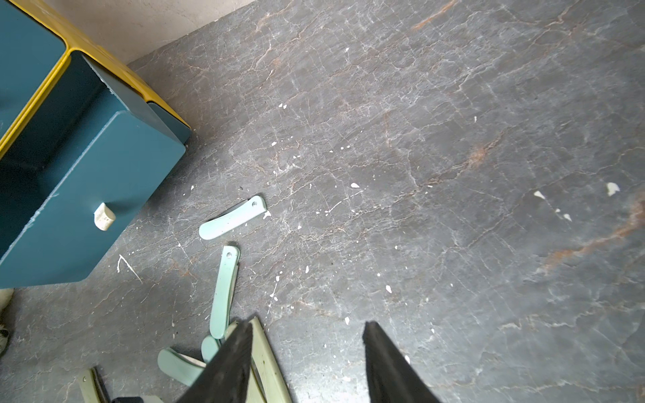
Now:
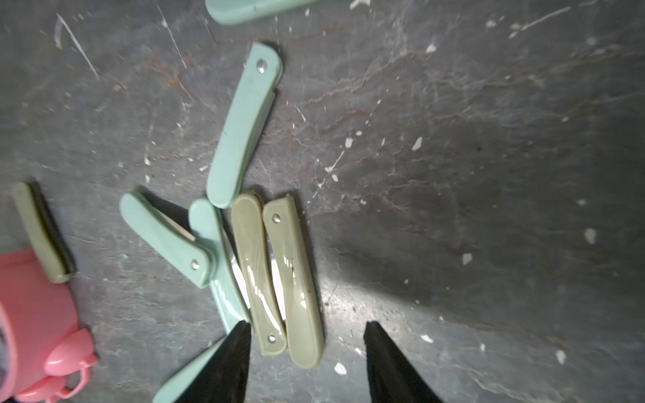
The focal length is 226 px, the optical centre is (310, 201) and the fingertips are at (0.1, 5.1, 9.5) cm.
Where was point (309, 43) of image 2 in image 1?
[249, 237]
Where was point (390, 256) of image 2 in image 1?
[313, 333]
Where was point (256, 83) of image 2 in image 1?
[227, 264]
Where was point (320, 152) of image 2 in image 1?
[266, 287]
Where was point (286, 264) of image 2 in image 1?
[259, 360]
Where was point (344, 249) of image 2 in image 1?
[290, 338]
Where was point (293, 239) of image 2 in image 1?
[261, 342]
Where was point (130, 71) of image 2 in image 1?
[161, 274]
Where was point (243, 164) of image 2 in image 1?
[228, 307]
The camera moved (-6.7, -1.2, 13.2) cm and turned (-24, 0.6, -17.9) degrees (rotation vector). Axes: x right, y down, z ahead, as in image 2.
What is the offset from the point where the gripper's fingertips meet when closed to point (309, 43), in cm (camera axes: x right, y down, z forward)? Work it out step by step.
Same point in image 1: (249, 237)
Lens distortion: small, but non-square pixels can throw off triangulation
Depth by eye: about 13.1 cm
Right of the camera: about 0.0 cm
Down from the camera: about -8.6 cm
From the fingertips = (right, down, depth) - fingertips = (0.0, -8.6, 13.1) - (0.1, 5.1, 9.5) = (-0.1, -13.7, 3.6) cm
Between the fingers? no
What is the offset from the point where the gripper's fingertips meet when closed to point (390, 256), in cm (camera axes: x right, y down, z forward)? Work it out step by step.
Same point in image 1: (313, 333)
Lens distortion: small
With the camera's turn undone = (313, 333) rotated by (24, -0.6, 17.9) degrees = (289, 222)
Disparity in x = 289 - 390 = -101 px
Pixels from centre = 289 - 310 = -21 px
Depth = (focal length * move right - pixels from centre * move ahead) / disparity = (226 * (-6.7) - (-21) * 13.2) / (-101) = (-1514.2 - (-277.2)) / (-101) = -1237 / (-101) = 12.2 cm
Right of the camera: about 4.3 cm
Down from the camera: about 2.7 cm
From the fingertips = (right, down, depth) - fingertips = (4.3, 2.7, 12.2) - (0.1, 5.1, 9.5) = (4.2, -2.4, 2.7) cm
Between the fingers? no
